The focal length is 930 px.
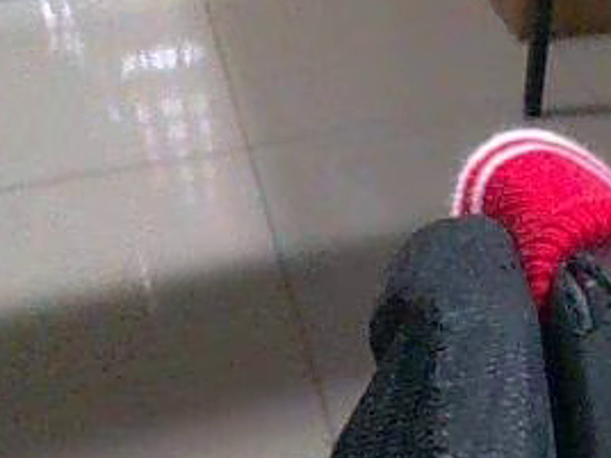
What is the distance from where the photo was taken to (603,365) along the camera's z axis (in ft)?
0.216

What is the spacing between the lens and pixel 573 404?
6.6 centimetres

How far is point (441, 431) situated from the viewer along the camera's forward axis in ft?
0.206

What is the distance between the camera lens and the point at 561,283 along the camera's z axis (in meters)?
0.076

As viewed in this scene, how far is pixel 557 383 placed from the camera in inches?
2.74

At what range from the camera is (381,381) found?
0.240 feet

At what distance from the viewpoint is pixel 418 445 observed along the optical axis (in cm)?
6.3

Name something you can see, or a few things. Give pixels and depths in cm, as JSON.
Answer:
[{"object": "red garment", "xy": [559, 197], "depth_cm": 8.8}]
